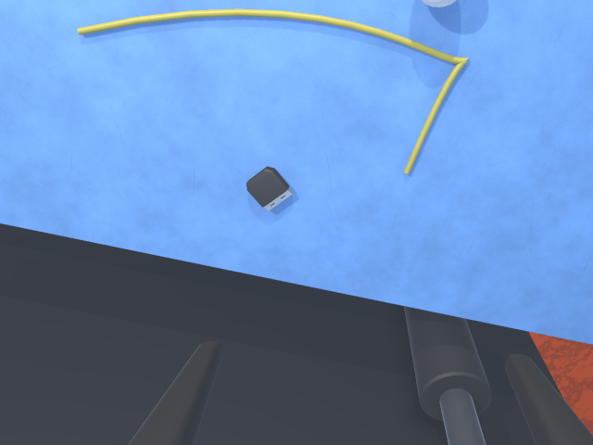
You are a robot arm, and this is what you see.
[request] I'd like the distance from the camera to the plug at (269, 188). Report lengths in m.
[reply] 0.453 meters, roughly.
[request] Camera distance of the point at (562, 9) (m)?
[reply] The depth is 0.360 meters.
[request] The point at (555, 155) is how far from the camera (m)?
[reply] Somewhere near 0.415 meters.
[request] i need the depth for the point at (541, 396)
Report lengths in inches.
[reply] The depth is 4.5 inches.
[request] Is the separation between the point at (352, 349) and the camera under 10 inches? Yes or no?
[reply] No.
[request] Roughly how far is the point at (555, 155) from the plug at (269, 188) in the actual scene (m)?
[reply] I'd say 0.284 meters.
